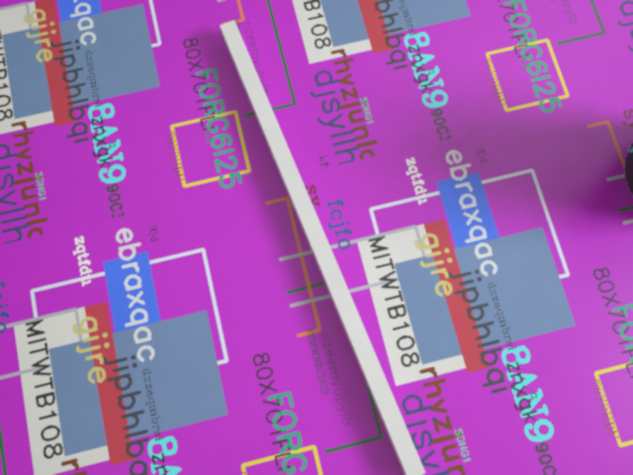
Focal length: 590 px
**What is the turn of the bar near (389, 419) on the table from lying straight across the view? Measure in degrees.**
68 degrees

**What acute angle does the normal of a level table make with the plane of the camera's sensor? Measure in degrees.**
78 degrees

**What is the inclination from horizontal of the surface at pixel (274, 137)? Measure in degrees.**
1 degree

